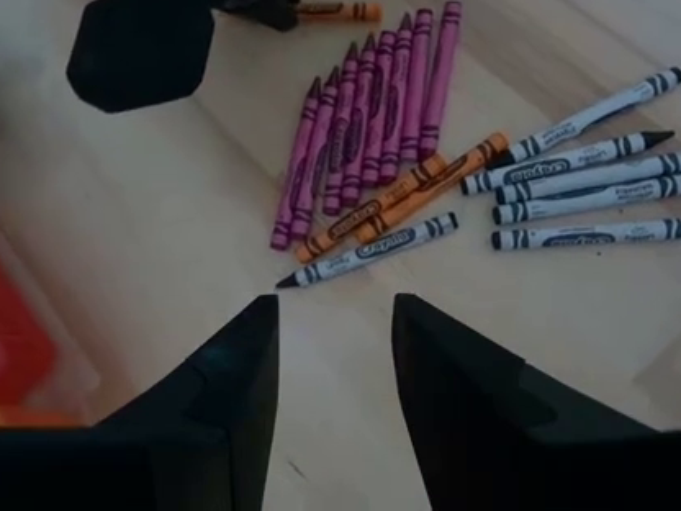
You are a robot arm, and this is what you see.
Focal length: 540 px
[request] Hauling the orange crayon near (313, 12) over to the grey-white crayon near (595, 198), which side of the orange crayon near (313, 12) is the trailing side, right or left?
[reply] left
[request] If a horizontal line sweeps down the photo from its top edge, which would it touch first, the orange crayon near (313, 12) or the grey-white crayon near (595, 198)?
[reply] the orange crayon
[request] If someone named the wrong side of the grey-white crayon near (595, 198) for the orange crayon near (313, 12) from the camera's view, which side would a correction say: right or left?
[reply] left
[request] Going from the top of the image toward the bottom, which do you get to later: the orange crayon near (313, 12) or the grey-white crayon near (595, 198)?
[reply] the grey-white crayon
